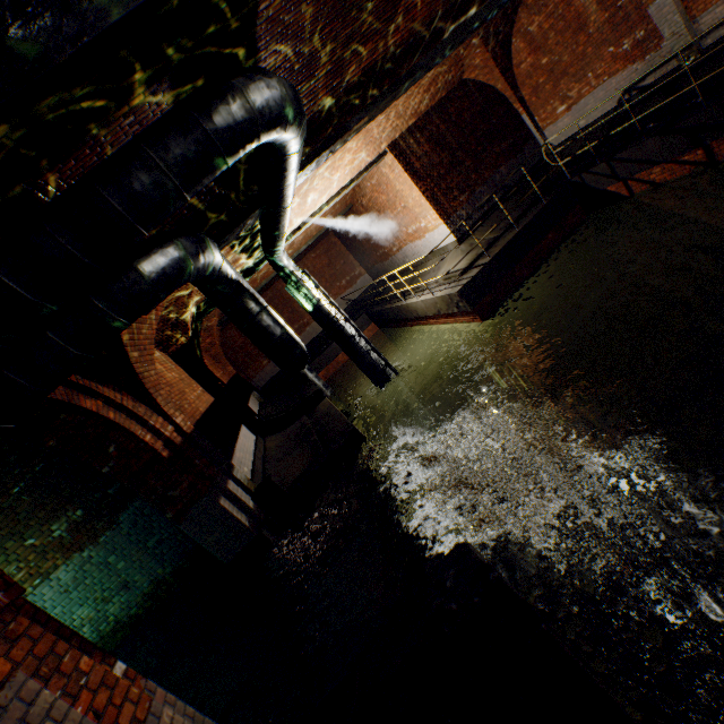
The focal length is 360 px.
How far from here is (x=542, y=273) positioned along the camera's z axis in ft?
33.2

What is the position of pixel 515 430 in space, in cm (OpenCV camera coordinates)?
(492, 220, 1162)

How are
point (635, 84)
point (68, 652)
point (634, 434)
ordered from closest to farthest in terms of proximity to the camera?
point (68, 652), point (634, 434), point (635, 84)

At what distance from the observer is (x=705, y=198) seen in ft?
28.4

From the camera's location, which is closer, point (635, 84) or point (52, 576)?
point (52, 576)

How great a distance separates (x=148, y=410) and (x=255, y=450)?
385cm

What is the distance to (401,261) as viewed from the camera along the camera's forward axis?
17188 millimetres

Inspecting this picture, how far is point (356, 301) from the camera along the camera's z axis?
71.8 feet

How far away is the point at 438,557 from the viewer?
11.7ft

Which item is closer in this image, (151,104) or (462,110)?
(151,104)

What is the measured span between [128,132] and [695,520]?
34.7ft

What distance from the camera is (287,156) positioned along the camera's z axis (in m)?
4.54

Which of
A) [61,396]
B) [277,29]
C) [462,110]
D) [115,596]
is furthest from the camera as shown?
[462,110]

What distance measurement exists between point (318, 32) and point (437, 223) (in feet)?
29.7

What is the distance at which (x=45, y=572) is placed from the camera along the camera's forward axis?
230 inches

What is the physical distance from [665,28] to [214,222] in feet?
37.6

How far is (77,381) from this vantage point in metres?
4.86

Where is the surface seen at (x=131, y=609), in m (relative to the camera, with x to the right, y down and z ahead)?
(-3.97, 4.26, 6.25)

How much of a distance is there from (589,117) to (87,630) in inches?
699

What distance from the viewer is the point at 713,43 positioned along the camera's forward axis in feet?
27.1

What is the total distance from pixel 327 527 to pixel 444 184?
37.3ft

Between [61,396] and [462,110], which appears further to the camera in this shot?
[462,110]

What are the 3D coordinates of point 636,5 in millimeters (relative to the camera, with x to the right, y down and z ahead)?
(6672, -8681, 8805)
